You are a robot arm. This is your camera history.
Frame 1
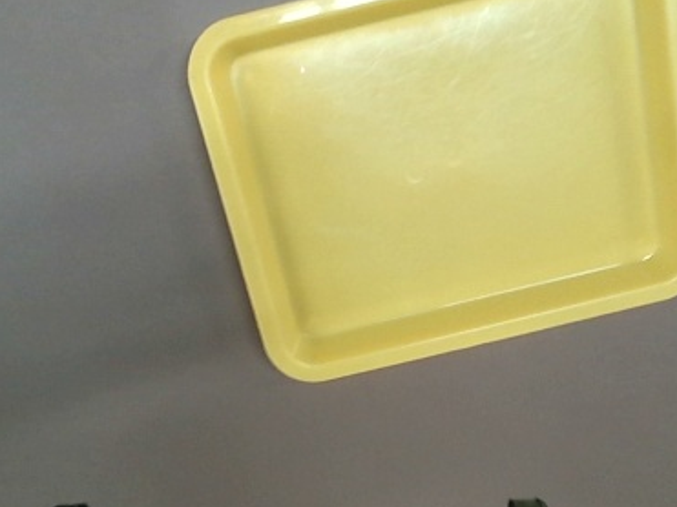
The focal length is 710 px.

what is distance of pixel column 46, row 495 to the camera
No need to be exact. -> 572 millimeters
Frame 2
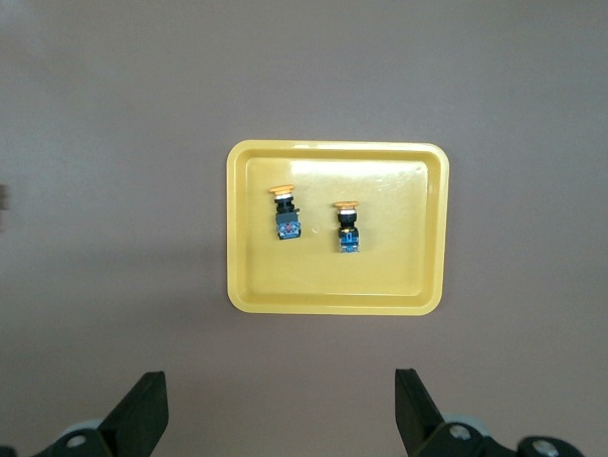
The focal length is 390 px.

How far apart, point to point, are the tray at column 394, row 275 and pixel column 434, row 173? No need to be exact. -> 171 millimeters
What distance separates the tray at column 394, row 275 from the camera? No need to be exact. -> 625 millimeters
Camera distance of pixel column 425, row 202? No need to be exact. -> 613 millimeters
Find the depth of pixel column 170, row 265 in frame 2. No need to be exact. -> 627 millimeters
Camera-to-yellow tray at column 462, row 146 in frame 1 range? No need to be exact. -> 510 millimeters
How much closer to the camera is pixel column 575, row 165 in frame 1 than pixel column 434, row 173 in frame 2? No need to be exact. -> 79 millimeters
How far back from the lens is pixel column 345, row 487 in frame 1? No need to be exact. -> 580 millimeters
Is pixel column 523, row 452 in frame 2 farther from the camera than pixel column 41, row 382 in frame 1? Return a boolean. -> false
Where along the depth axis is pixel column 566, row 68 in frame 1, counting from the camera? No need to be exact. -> 498 millimeters
